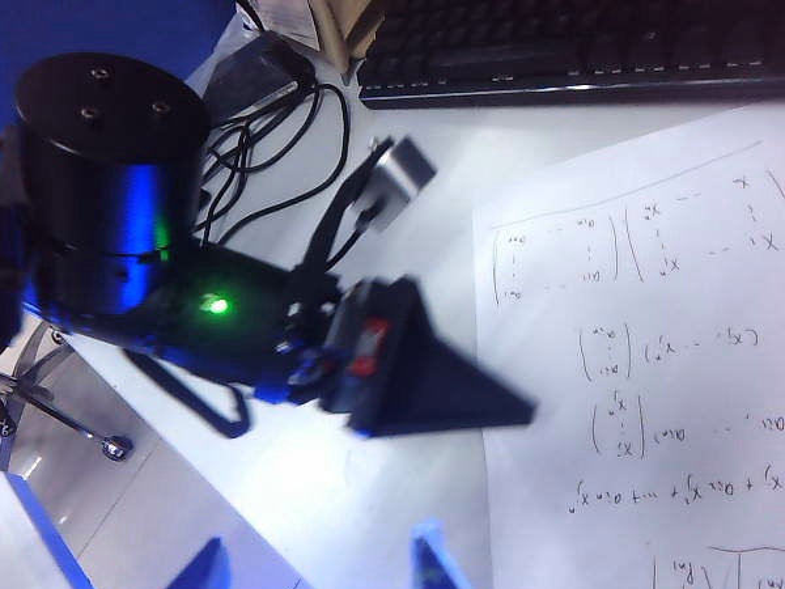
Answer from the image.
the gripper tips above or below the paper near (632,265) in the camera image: Below.
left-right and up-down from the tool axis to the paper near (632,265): Right: 14 cm, then down: 6 cm.
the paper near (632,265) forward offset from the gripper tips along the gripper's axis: 22 cm.
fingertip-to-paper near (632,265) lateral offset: Right: 14 cm.
